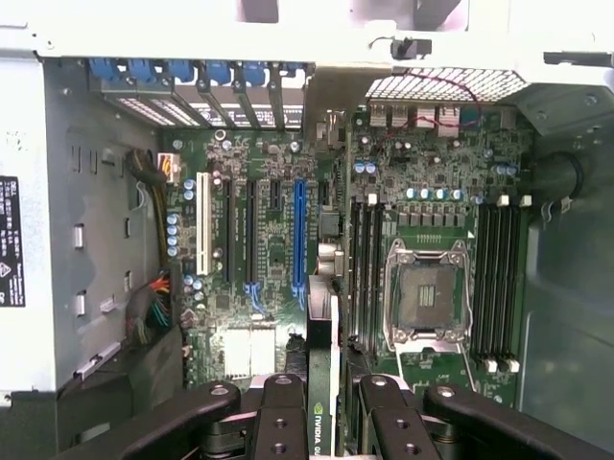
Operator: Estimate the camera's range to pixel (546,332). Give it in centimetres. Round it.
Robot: roughly 31 centimetres
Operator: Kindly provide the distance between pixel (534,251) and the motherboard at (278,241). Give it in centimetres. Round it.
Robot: roughly 23 centimetres
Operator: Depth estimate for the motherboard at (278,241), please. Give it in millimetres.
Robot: roughly 331 millimetres
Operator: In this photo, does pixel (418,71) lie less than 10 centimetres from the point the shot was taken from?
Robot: no
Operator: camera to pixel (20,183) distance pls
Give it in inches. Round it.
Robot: roughly 7 inches
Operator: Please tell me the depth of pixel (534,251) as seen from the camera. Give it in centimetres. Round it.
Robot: roughly 33 centimetres
